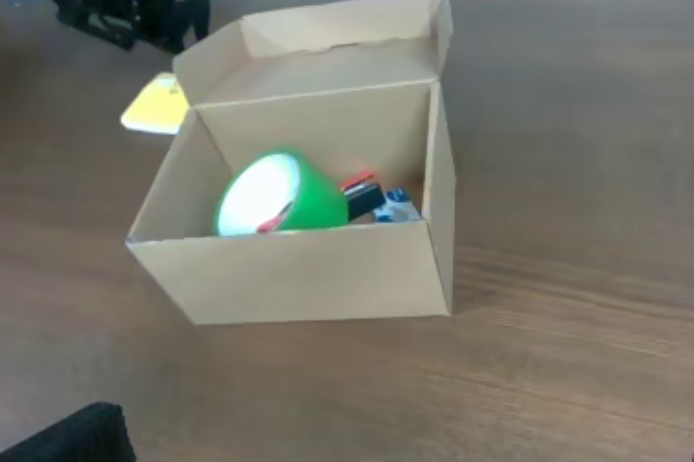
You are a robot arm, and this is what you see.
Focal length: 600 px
The green roll: nearer than 10 centimeters to the end effector's fingertips? Yes or no?

no

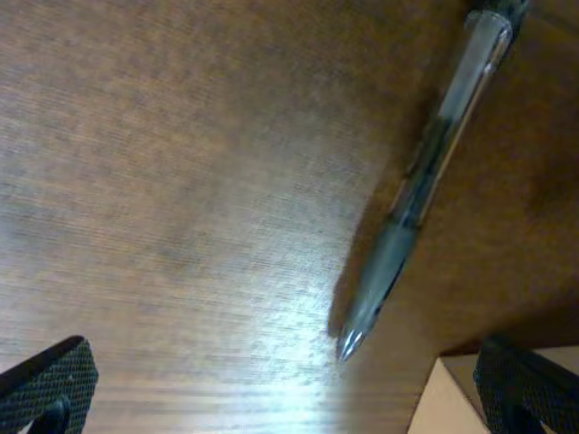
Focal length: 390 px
The pen: nearer than 10 centimeters to the end effector's fingertips? Yes or no?

yes

